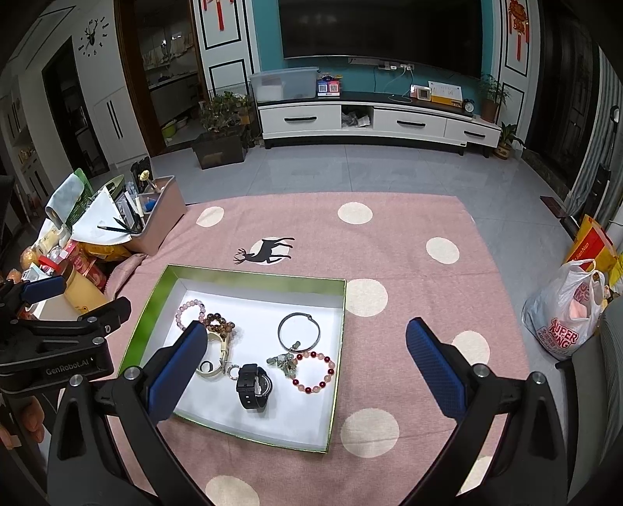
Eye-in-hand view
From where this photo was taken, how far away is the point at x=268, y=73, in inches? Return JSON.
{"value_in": 51.6}
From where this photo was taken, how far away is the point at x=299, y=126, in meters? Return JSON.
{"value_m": 1.594}
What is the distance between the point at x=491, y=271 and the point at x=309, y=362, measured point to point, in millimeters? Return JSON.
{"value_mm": 371}
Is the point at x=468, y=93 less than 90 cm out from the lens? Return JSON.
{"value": false}
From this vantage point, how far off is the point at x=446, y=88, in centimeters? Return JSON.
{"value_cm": 141.1}
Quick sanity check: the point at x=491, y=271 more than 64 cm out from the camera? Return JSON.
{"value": false}
